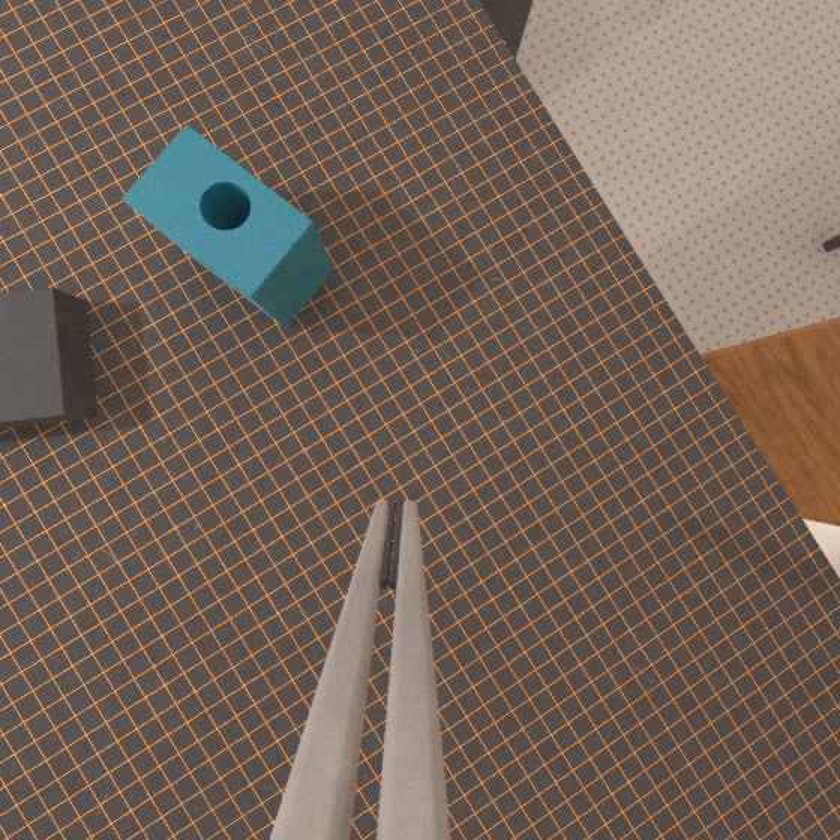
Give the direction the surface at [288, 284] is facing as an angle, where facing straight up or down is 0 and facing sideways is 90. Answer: approximately 90 degrees
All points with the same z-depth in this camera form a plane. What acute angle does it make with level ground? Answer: approximately 4 degrees
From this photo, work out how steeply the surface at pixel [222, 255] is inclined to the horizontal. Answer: approximately 0 degrees
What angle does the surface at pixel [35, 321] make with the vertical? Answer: approximately 90 degrees
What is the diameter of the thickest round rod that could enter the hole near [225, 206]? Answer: approximately 2.4cm
